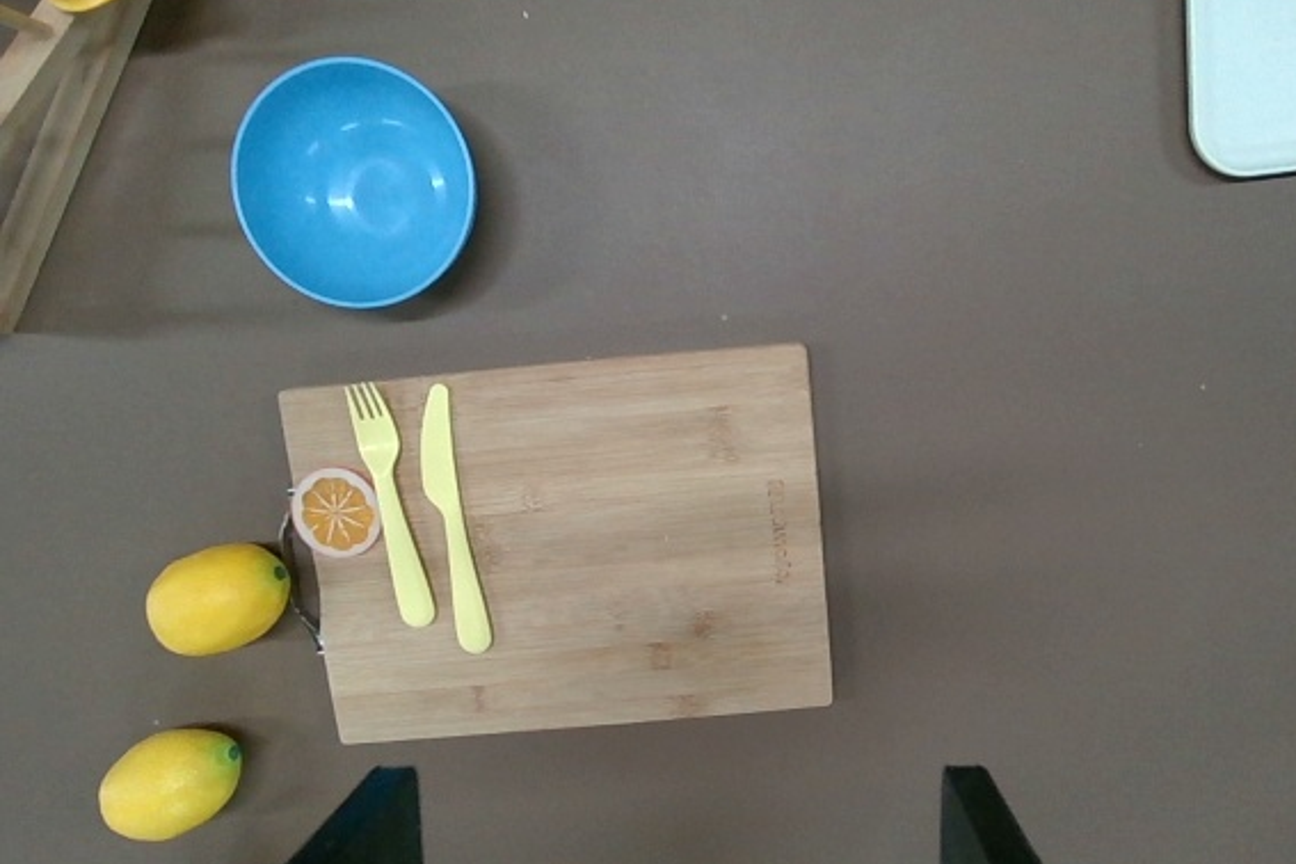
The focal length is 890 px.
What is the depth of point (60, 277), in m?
0.551
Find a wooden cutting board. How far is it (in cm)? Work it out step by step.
Pixel: (643, 488)
Edges: (315, 566), (819, 524)
Size in the image = √((819 - 315)² + (566 - 524)²) = 506 px
Real size ≈ 32.5 cm
Depth = focal length × real size / size in the image = 890 × 32.5 / 506 = 57.2 cm
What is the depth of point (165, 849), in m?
0.617
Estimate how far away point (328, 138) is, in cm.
51.6
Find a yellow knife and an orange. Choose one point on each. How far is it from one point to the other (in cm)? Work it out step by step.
Yellow knife: at (440, 465), depth ≈ 55.4 cm
Orange: at (332, 508), depth ≈ 55.9 cm
Gap in the image plane ≈ 7.5 cm
Depth gap = 55.9 - 55.4 = 0.5 cm
Straight-line distance = √(gap in the image plane² + depth gap²) = √(7.5² + 0.5²) = 7.5 cm
